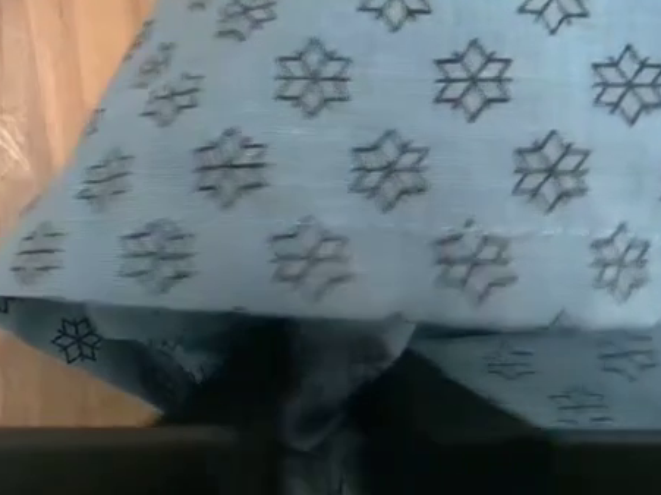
Prompt: I'd like the distance from the camera to the surface at (397,92). Tell me briefly.
Response: 7.0 cm or so.

Prompt: How far does the surface at (159,344) sit from the surface at (135,21)? Tell me briefly.
Response: It comes to 7.6 cm.

Prompt: From this vantage point, how far off is the surface at (393,482)? Tell me briefly.
Response: Close to 6.8 cm.

Prompt: camera to the surface at (43,387) distance pls
Tell me briefly.
Response: It's roughly 8.8 cm from the lens.

Prompt: I need to know: is the surface at (135,21) over 7.7 cm from the camera? True or false?
Response: true

